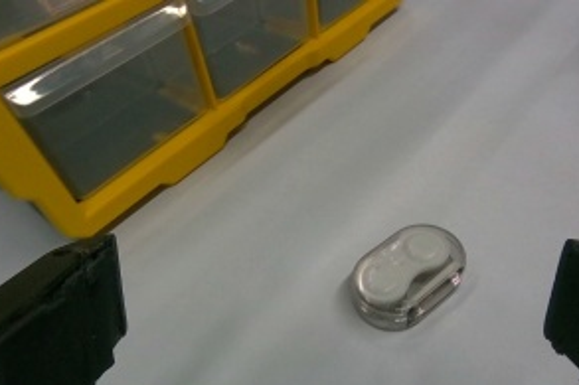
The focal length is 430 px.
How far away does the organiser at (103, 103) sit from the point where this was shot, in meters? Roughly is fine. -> 0.25
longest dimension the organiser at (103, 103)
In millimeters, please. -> 108
